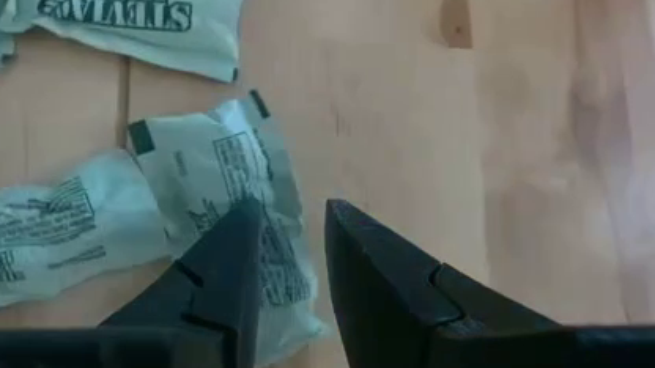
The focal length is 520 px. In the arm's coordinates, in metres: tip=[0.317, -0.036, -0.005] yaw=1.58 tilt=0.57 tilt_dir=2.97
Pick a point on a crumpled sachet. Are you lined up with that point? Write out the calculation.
Crumpled sachet: at (233, 200)
Spot straight below the gripper: (300, 228)
Gap right in the picture ~ -0.015 m
Gap up in the picture ~ 0.006 m
Picture right, in the arm's axes = (cos(yaw), sin(yaw)) = (cos(1.58), sin(1.58)) = (-0.009, 1.000)
Picture up, in the arm's axes = (-sin(yaw), cos(yaw)) = (-1.000, -0.009)
Move = gap right * picture right + gap up * picture up = -0.015 * (-0.009, 1.000) + 0.006 * (-1.000, -0.009) = (-0.006, -0.015) m
Goal = tip + move = (0.317, -0.036) + (-0.006, -0.015) = (0.311, -0.051) m
Length of the move = sqrt((-0.006)**2 + (-0.015)**2) = 0.016 m
Lined up (within 0.02 m)? 0.016 < 0.02, so yes
